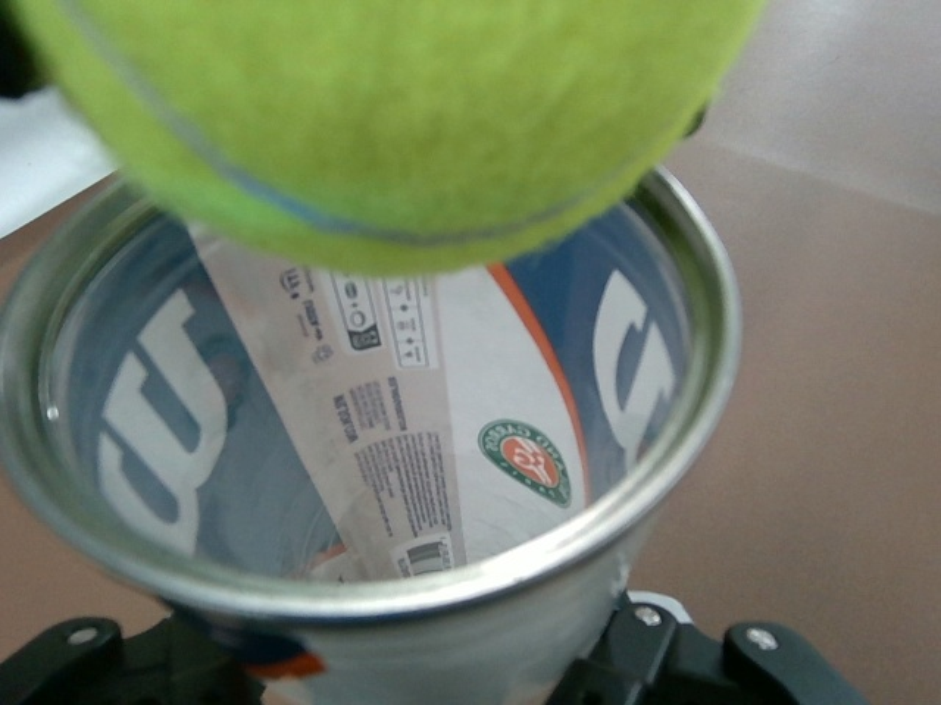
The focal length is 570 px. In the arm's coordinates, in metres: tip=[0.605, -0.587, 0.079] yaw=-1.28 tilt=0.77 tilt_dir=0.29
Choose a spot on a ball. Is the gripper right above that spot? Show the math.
Ball: at (399, 119)
Spot straight below the gripper: (439, 574)
Gap right in the image ≈ 0.005 m (measured parallel to the ground, though from here the point appears left of the landing spot)
Gap up in the image ≈ 0.003 m
Image right, in the arm's axes = (cos(yaw), sin(yaw)) = (cos(-1.28), sin(-1.28)) = (0.287, -0.958)
Image up, in the arm's axes = (-sin(yaw), cos(yaw)) = (0.958, 0.287)
Move = gap right × image right + gap up × image up = 0.005 × (0.287, -0.958) + 0.003 × (0.958, 0.287) = (0.004, -0.004) m
Target = tip + move = (0.605, -0.587) + (0.004, -0.004) = (0.609, -0.591) m
Length of the move = √(0.004² + (-0.004)²) = 0.006 m
Lined up (within 0.02 m)? 0.006 < 0.02, so yes
